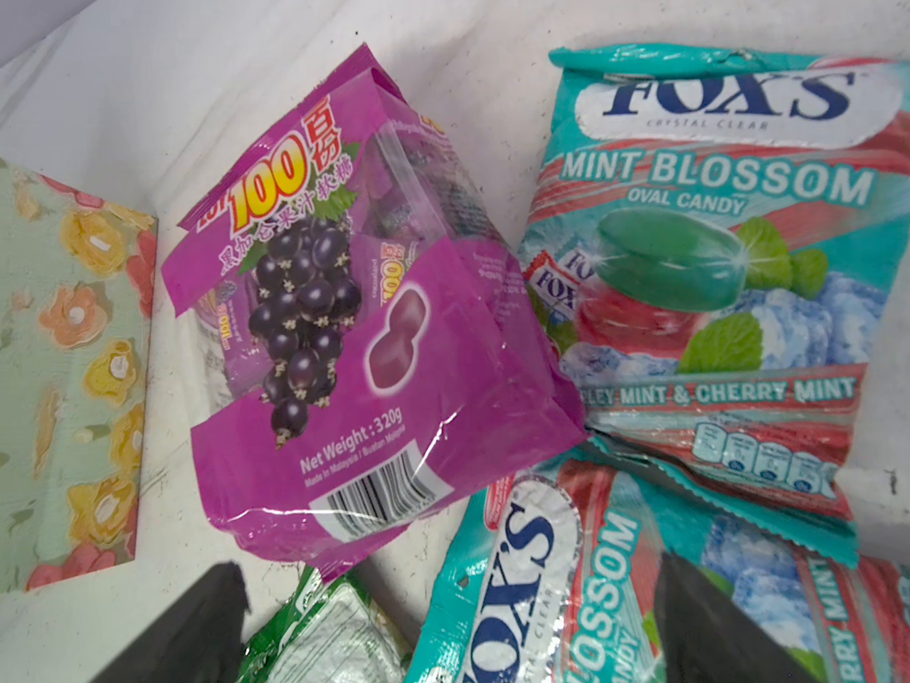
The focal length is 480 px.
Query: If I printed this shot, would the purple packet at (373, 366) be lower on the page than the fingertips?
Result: No.
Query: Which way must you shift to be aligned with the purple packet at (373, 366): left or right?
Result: Left.
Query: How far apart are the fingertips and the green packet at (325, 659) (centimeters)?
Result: 14.5 cm.
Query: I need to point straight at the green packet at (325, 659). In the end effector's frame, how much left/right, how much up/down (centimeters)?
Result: 5.0 cm to the left and 12.4 cm down.
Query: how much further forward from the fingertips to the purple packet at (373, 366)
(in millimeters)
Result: 84 mm.
